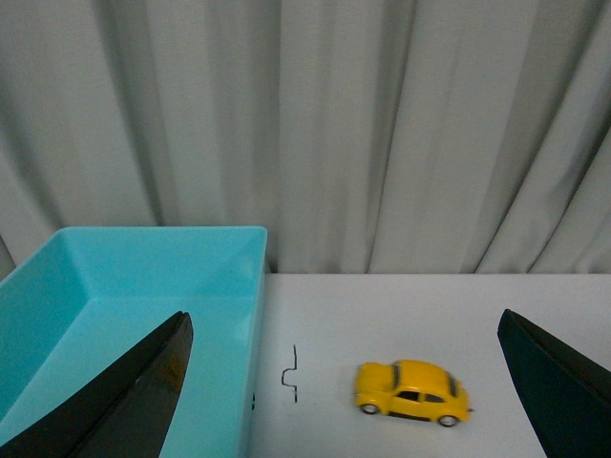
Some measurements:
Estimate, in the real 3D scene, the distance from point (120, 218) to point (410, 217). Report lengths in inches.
14.1 inches.
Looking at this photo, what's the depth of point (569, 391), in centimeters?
7.7 centimeters.
